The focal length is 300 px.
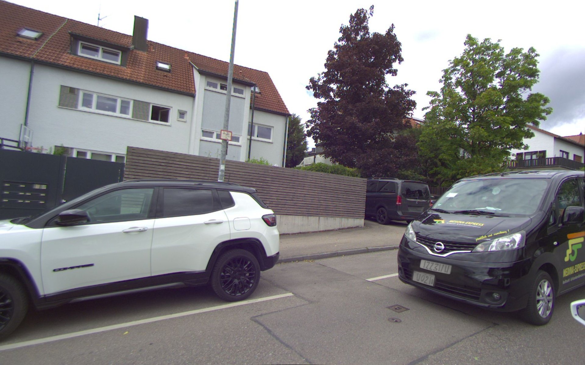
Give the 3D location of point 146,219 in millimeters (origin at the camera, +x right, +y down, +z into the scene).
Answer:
(-1814, 411, 3658)

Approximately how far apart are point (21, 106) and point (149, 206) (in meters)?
14.7

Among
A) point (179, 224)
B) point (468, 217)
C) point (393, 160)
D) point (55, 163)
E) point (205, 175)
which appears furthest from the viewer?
point (393, 160)

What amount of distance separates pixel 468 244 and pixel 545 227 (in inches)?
35.0

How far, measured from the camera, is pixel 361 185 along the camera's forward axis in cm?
1177

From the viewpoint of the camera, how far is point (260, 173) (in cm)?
963

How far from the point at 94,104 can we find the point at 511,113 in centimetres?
2203

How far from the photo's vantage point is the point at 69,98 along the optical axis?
14.2 meters

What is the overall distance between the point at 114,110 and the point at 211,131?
6.71 metres

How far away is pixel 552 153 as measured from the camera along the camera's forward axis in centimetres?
3651

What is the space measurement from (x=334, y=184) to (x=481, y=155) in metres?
10.2

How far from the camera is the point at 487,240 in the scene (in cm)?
397

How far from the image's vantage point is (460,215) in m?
4.78

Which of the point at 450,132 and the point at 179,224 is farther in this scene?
the point at 450,132

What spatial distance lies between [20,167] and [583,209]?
1045cm

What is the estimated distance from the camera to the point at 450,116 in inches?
651

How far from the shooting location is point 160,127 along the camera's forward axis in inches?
626

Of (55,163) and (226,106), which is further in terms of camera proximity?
(55,163)

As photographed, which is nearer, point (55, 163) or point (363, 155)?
point (55, 163)

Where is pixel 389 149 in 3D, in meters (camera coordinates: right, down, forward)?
(5.23, -1.88, 16.46)

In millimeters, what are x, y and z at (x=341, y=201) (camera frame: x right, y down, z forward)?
(1752, 607, 11276)

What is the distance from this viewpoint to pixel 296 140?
106 ft

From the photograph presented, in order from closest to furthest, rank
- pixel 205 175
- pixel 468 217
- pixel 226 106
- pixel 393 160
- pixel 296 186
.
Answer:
pixel 468 217 < pixel 226 106 < pixel 205 175 < pixel 296 186 < pixel 393 160
